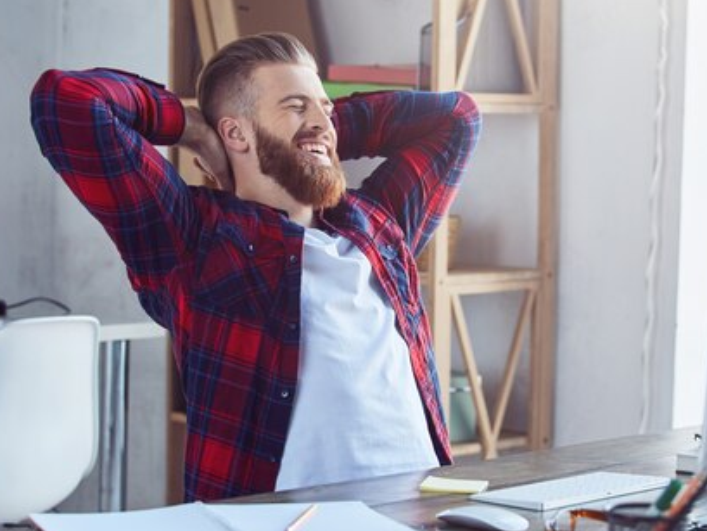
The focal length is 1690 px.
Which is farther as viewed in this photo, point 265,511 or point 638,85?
point 638,85

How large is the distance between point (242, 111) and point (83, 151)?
0.30 m

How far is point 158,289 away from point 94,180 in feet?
0.63

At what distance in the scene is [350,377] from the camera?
2417 mm

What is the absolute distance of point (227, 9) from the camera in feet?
13.0

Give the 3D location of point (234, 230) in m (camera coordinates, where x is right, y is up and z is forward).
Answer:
(-0.18, 0.05, 2.51)

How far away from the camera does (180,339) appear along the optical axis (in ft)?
8.24

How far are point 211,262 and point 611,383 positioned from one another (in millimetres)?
1486

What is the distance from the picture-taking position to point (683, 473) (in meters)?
2.22

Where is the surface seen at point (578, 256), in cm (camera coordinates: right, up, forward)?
(50, 2, 379)

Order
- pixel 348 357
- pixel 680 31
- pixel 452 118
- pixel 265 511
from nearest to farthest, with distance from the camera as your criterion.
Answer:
pixel 265 511
pixel 348 357
pixel 452 118
pixel 680 31

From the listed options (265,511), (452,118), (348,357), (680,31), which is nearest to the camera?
(265,511)

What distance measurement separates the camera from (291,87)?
104 inches

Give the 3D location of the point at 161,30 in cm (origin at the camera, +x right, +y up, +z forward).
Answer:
(-50, 61, 442)

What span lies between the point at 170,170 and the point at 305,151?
0.21m

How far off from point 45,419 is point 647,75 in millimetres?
1460

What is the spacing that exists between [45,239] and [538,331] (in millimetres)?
1551

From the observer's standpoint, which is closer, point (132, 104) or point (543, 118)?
point (132, 104)

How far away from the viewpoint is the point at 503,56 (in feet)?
12.4

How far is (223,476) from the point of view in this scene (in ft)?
7.92

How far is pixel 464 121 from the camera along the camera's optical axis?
2965 millimetres

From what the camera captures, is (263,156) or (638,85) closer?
(263,156)

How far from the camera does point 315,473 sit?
2.39m
